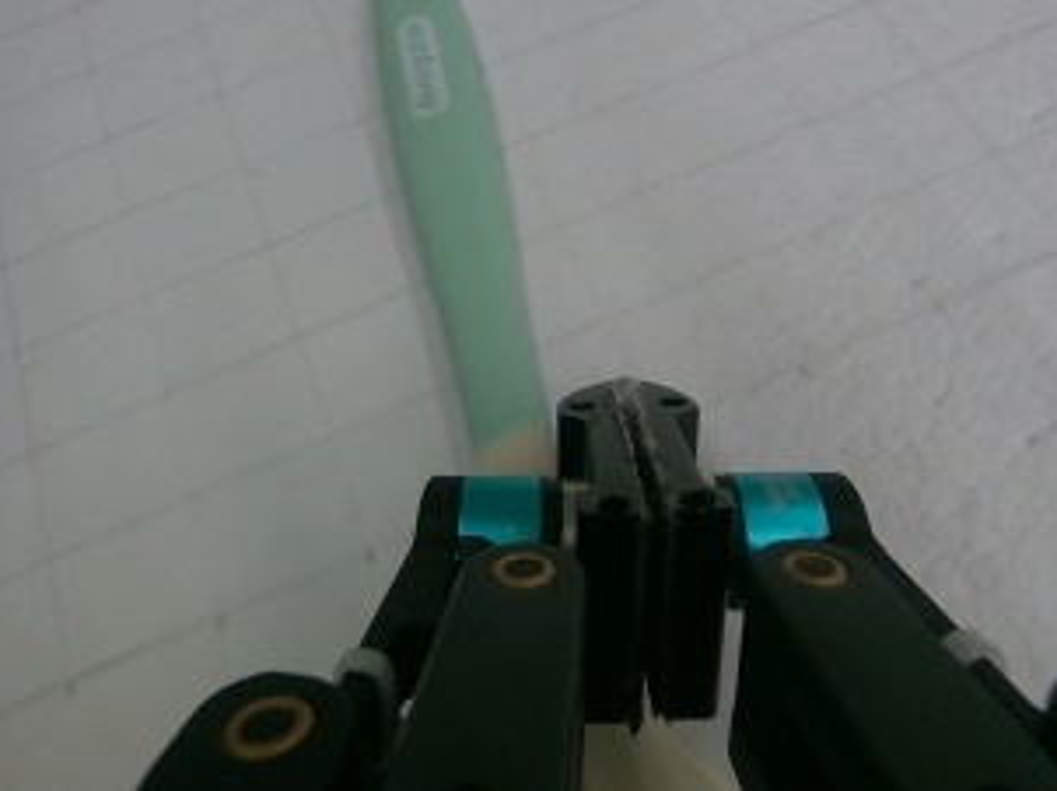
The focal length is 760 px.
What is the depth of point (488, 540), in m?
0.076
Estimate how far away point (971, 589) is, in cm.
10.3
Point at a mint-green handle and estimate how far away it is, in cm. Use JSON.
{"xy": [442, 124], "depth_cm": 14.0}
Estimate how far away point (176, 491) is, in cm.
12.0
